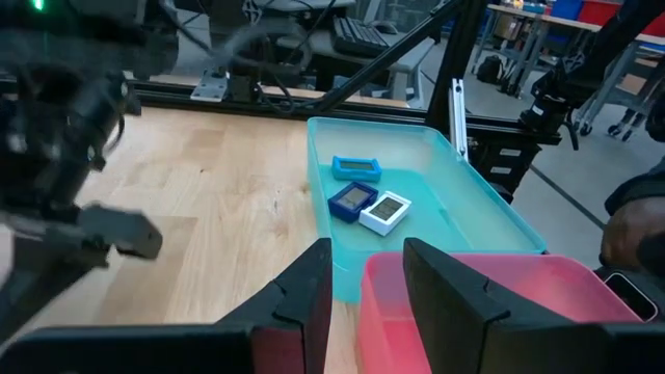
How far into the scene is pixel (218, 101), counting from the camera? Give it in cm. 56.4
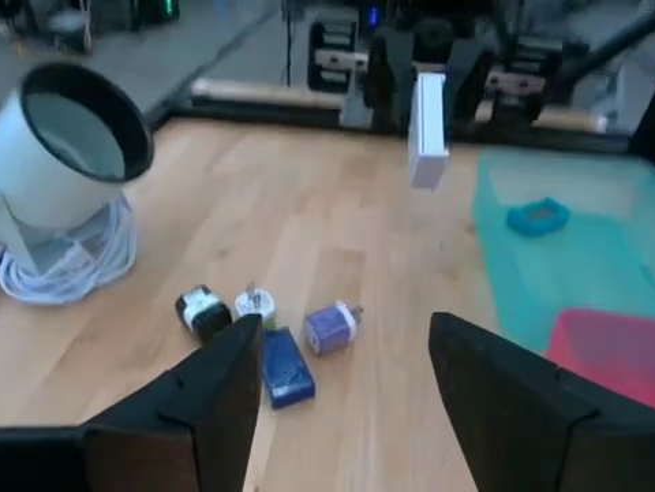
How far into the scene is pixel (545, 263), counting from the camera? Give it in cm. 47.4
